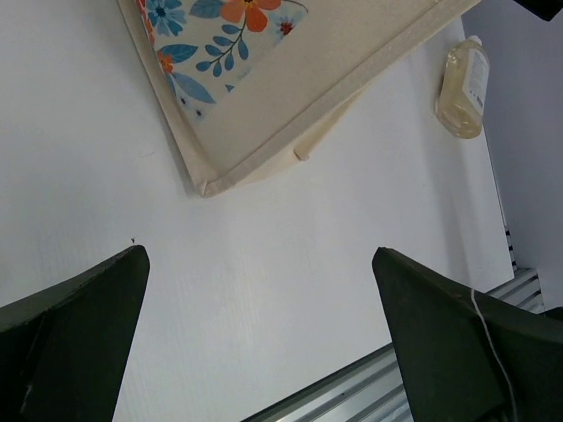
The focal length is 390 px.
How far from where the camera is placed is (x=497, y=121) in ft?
2.630

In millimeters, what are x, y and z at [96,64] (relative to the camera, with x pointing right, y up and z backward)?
(-147, 116, -302)

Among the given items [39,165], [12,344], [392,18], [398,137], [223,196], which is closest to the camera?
[12,344]

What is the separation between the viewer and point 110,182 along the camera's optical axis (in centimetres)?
29.7

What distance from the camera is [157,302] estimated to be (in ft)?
1.007

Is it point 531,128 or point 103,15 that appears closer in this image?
point 103,15

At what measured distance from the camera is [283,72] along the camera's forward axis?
25.4 centimetres

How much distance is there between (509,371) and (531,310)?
0.818m

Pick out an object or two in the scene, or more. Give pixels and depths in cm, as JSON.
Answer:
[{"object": "pale yellow bottle", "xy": [463, 89], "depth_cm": 60.5}]

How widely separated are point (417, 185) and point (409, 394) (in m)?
0.478

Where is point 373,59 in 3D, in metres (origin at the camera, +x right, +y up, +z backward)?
(0.052, 0.085, -0.220)

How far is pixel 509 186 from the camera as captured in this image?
2.626ft

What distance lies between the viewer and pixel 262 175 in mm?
384

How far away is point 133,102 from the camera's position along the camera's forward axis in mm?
317

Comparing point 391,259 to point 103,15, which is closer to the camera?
point 391,259

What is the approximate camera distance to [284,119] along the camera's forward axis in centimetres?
27.4

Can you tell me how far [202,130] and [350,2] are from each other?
0.476ft

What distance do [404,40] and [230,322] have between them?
25.9 centimetres
